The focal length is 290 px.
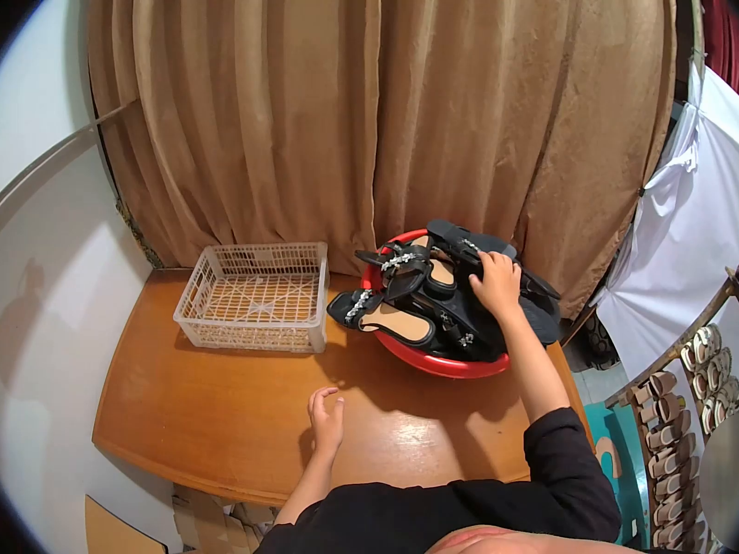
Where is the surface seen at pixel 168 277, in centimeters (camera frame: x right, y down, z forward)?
(-86.9, 0.4, 100.3)

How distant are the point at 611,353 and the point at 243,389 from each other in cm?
186.1

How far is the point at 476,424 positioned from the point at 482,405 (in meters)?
0.056

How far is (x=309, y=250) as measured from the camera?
89.4cm

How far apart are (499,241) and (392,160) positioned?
1.330 feet

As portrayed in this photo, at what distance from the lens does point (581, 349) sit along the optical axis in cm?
148.0

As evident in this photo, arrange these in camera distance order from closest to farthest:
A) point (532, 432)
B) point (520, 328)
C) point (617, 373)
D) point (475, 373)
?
point (532, 432) < point (520, 328) < point (475, 373) < point (617, 373)

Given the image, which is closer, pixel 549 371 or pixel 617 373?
pixel 549 371

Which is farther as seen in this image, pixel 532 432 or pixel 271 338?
pixel 271 338

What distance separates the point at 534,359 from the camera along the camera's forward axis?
1.221 ft

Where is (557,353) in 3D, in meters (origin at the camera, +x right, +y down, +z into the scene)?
(0.590, 0.247, 0.731)

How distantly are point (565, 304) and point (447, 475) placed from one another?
789 mm

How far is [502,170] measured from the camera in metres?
0.691

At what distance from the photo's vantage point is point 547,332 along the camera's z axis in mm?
498

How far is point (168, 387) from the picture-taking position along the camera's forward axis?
64.0cm

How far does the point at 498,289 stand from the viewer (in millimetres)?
451

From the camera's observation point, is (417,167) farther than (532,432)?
Yes

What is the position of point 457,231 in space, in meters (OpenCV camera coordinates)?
(0.236, -0.122, 0.732)

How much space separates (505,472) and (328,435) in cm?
44.1

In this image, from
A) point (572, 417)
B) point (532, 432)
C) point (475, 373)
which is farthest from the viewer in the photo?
point (475, 373)

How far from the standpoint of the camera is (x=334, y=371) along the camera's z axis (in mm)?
734

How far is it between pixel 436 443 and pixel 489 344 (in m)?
0.301

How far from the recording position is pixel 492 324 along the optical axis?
1.660 feet
